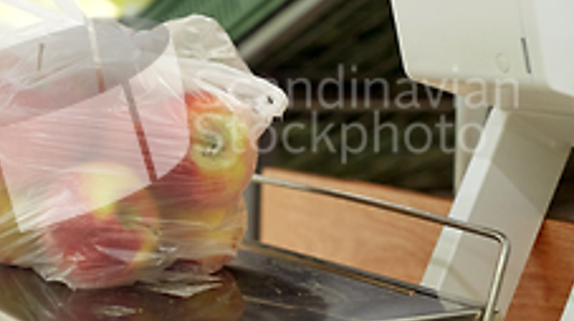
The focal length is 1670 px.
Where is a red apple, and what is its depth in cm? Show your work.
Location: (102, 228)
Edge pixels: (102, 286), (104, 163)
Span in the image = √((104 - 102)² + (286 - 163)²) = 123 px
Physical span ≈ 7.0 cm
Depth = focal length · physical span / span in the image = 1670 · 7.0 / 123 = 95.0 cm
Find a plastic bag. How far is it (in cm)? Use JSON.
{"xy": [99, 145], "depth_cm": 93.7}
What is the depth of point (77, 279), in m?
0.947
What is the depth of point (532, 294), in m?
1.147
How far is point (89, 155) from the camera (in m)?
0.938
